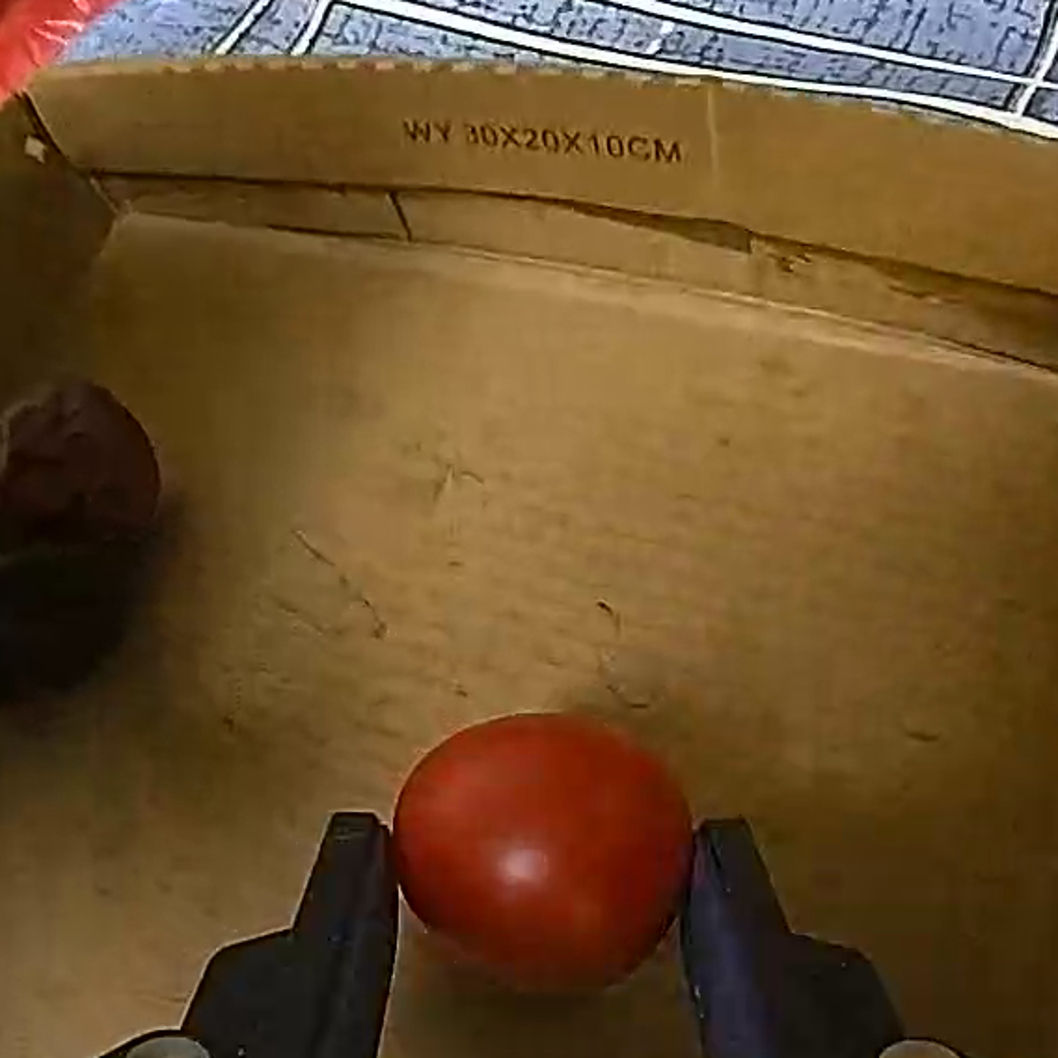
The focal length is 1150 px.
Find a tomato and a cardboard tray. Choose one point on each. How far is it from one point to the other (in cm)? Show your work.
Tomato: at (539, 831), depth ≈ 10.6 cm
Cardboard tray: at (859, 453), depth ≈ 14.7 cm
Offset across the image ≈ 5.8 cm
Depth offset = 14.7 - 10.6 = 4.1 cm
Distance = √(offset across the image² + depth offset²) = √(5.8² + 4.1²) = 7.1 cm
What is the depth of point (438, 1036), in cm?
12.6
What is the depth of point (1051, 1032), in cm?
11.1
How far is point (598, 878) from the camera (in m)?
0.106
